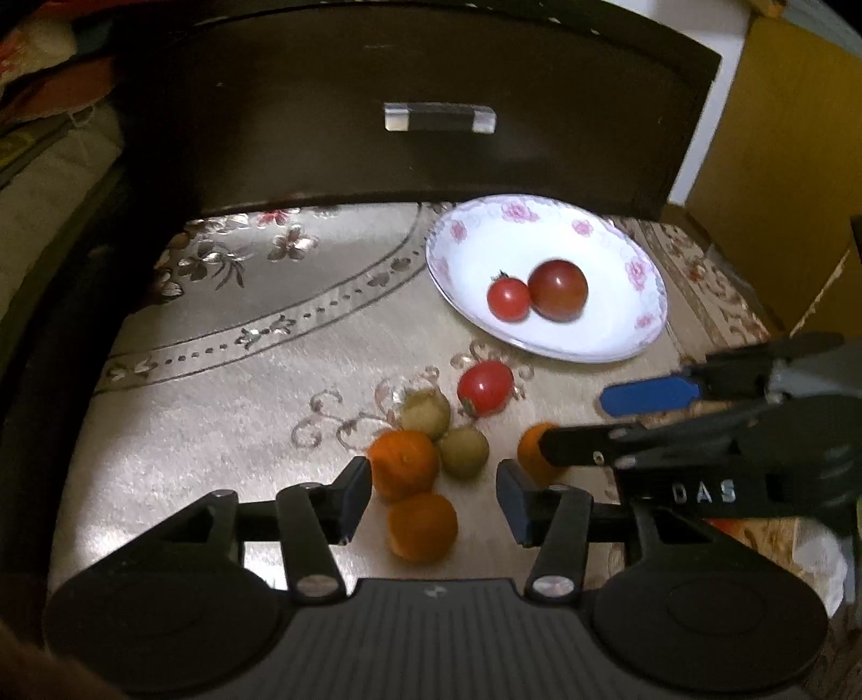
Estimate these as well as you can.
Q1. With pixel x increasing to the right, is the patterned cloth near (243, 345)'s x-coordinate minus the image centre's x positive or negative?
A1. Negative.

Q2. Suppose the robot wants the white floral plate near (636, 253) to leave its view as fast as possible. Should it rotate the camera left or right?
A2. Left.

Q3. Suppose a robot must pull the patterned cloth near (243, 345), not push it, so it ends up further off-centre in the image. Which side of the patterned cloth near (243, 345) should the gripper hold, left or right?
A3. Left.

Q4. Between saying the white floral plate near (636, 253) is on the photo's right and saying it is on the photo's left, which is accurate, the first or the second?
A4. The first.

